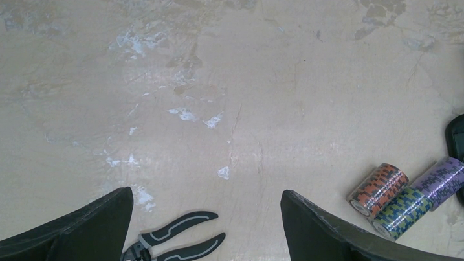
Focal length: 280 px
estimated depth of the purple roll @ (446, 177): 35.5 cm.
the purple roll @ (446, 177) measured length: 6.5 cm.
